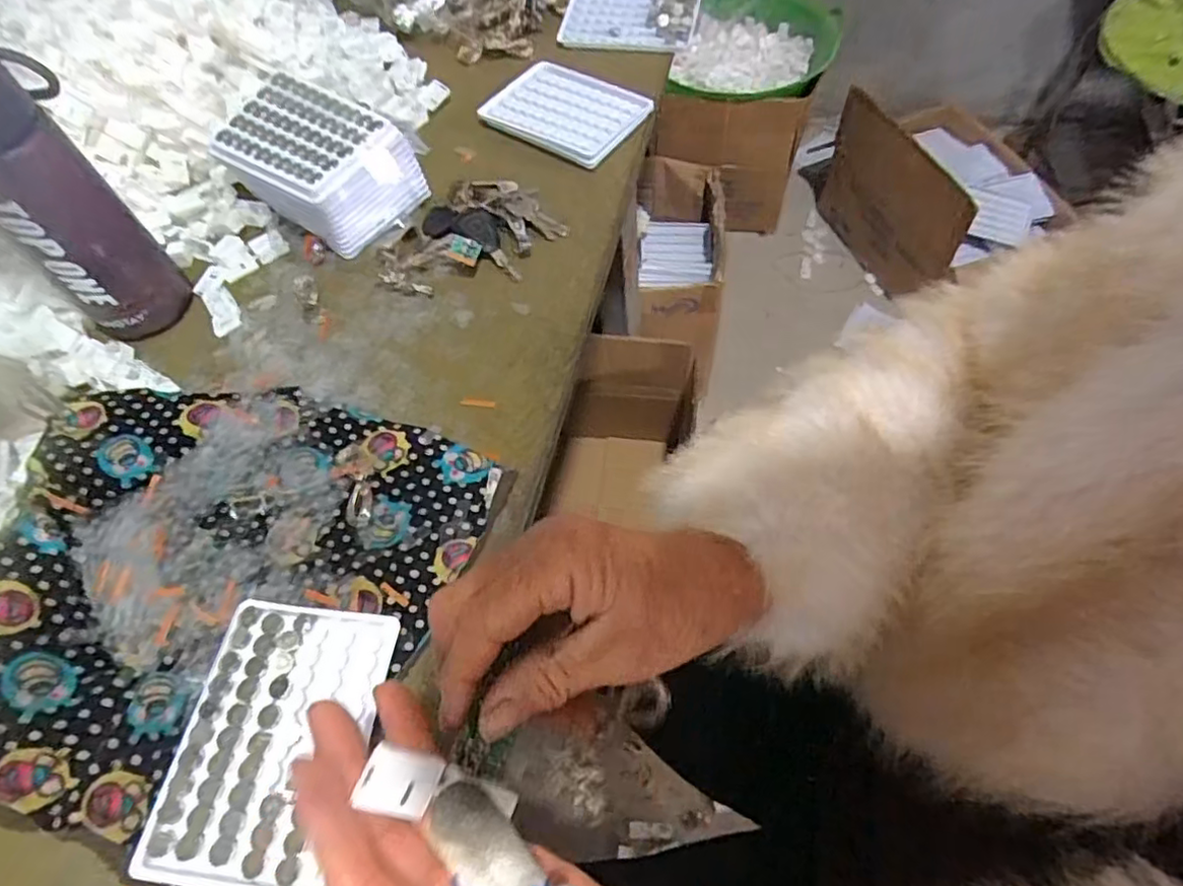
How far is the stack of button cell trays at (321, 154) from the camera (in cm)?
51.1
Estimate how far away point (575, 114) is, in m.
0.564
